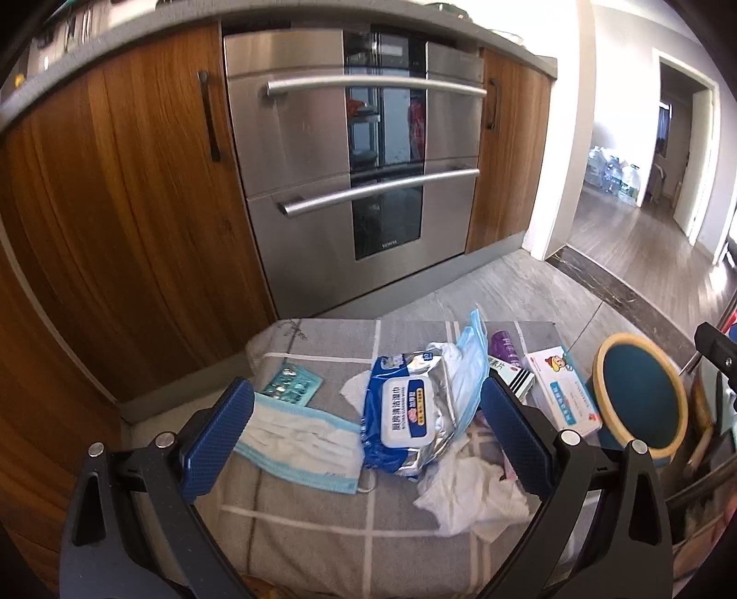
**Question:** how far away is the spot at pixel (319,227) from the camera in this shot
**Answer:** ~52.8 cm

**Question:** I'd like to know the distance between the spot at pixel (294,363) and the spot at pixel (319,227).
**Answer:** ~26.4 cm

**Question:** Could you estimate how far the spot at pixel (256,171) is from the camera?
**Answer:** ~39.9 cm

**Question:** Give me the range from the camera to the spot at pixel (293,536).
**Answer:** ~22.2 cm

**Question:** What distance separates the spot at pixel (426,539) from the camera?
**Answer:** ~21.8 cm

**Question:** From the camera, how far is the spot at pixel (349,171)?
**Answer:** ~49.0 cm

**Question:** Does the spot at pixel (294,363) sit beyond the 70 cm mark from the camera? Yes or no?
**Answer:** no

